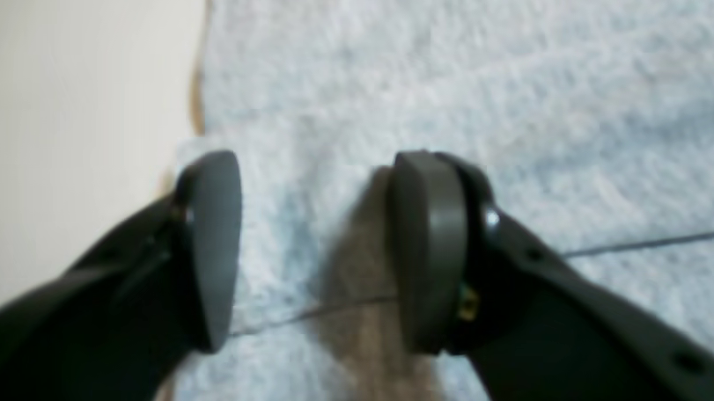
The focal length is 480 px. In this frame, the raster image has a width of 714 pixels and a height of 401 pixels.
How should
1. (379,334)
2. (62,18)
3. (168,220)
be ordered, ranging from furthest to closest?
(62,18)
(379,334)
(168,220)

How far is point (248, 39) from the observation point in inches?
5.89

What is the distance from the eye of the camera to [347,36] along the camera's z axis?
0.465 ft

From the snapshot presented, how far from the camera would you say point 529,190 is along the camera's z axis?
0.120 m

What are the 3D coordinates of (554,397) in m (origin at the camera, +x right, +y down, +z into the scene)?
(0.029, 0.029, 0.073)

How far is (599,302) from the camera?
0.070 metres

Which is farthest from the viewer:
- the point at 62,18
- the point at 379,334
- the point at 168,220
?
the point at 62,18

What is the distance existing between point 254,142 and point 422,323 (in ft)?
0.247

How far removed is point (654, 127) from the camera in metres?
0.115

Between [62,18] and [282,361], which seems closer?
[282,361]

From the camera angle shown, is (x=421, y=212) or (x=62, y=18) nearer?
(x=421, y=212)

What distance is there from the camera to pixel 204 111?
0.148 meters

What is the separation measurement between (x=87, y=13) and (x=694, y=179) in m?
0.199

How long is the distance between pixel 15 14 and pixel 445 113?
7.00 inches

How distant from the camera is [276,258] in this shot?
0.419 ft

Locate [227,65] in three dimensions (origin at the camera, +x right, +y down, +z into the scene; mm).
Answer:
(-41, -43, 149)

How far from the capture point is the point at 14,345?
0.181 feet

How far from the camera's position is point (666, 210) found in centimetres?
11.2

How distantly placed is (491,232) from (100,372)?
0.223 feet

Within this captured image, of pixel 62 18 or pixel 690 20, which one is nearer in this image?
pixel 690 20

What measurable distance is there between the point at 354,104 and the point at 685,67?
7.9 centimetres

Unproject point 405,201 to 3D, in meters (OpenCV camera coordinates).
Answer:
(0.010, 0.000, 0.102)

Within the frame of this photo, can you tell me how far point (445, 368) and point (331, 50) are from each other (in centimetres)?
9.4
